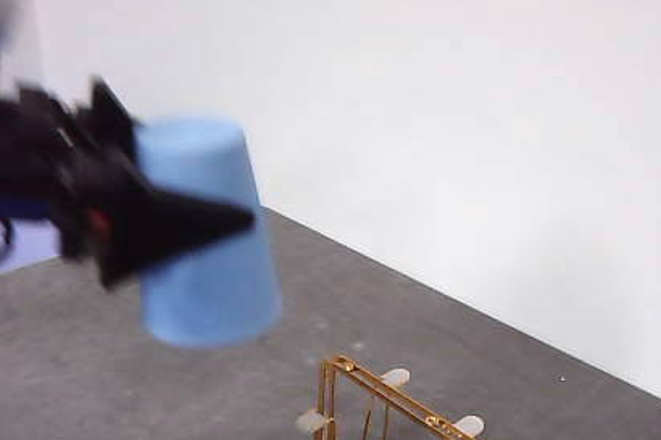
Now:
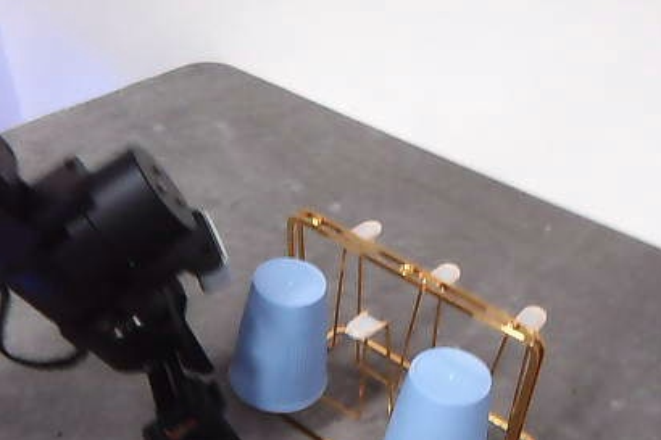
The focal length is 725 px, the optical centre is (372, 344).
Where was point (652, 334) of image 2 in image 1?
out of view
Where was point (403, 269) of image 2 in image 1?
[429, 420]
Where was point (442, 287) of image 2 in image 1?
[465, 439]
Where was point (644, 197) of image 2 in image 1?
[656, 355]
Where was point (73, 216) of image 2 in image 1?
moved
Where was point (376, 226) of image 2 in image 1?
[403, 373]
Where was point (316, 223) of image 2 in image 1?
[348, 368]
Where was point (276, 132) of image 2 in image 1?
[305, 271]
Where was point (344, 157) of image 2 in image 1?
[368, 298]
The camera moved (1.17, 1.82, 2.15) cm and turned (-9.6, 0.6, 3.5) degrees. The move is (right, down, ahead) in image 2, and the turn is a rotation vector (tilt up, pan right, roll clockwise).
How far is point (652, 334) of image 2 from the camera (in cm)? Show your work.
Match in image 1: out of view, so can't triangulate
Depth: about 74.3 cm
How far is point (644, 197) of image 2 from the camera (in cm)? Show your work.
Match in image 1: (656, 355)
Lens distortion: small
With the camera's turn undone = (656, 355) rotated by (9.6, -0.6, -3.5) degrees = (647, 216)
Disparity in y = 216 - 197 = 19 px
Pixels from centre = 216 - 344 = -128 px
Depth = (focal length * move down - pixels from centre * move ahead) / disparity = (725 * 1.82 - (-128) * 2.15) / 19 = (1319.5 - (-275.2)) / 19 = 1594.7 / 19 = 83.9 cm
